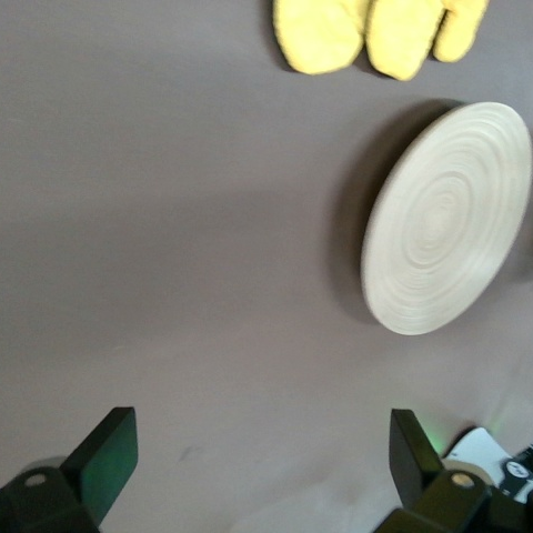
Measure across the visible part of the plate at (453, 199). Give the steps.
Real span ~ 28.8 cm
Opposite edges: (391, 329), (503, 104)
Apparent span = sqrt((503 - 391)**2 + (329 - 104)**2) = 251 px
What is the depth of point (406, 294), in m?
0.559
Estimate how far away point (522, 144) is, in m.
0.541
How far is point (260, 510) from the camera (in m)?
0.625
